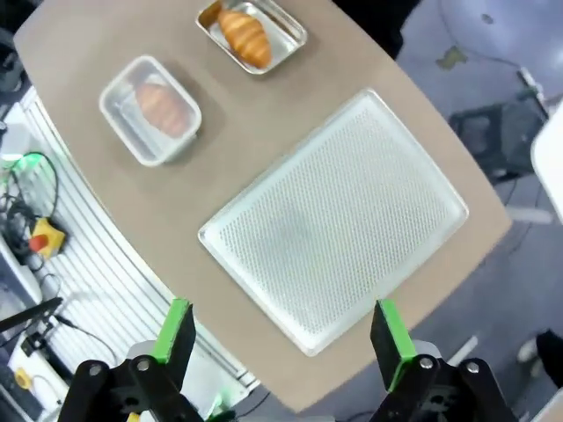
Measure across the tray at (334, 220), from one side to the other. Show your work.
Actual size ≈ 30.2 cm
Edges: (283, 161), (393, 289)
Size in the image = √((393 - 283)² + (289 - 161)²) = 169 px
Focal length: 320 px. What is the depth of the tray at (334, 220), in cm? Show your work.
Distance = focal length × actual size / size in the image = 320 × 30.2 / 169 = 57.2 cm
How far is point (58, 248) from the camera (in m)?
0.668
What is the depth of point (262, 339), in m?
0.557
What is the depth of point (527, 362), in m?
1.466
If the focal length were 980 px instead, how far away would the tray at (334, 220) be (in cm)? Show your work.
Distance = focal length × actual size / size in the image = 980 × 30.2 / 169 = 175.1 cm
